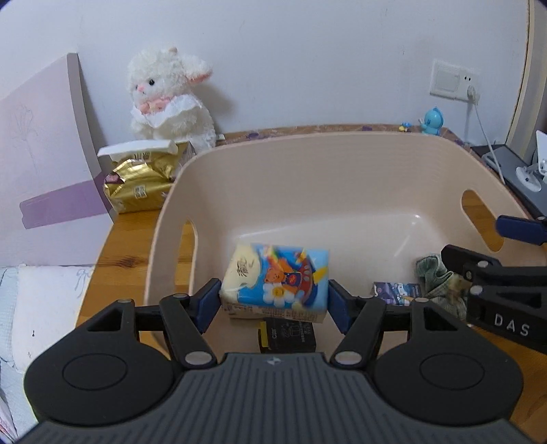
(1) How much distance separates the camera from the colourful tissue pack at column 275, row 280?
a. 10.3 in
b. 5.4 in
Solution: b.
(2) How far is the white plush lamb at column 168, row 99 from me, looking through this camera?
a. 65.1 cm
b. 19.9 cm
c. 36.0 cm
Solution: c.
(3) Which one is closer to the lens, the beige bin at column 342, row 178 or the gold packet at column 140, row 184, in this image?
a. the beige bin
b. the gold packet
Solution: a.
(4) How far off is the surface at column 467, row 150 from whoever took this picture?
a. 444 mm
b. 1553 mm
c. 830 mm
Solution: a.
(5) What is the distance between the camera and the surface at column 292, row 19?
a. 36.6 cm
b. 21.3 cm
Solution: a.
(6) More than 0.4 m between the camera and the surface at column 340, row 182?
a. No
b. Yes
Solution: a.
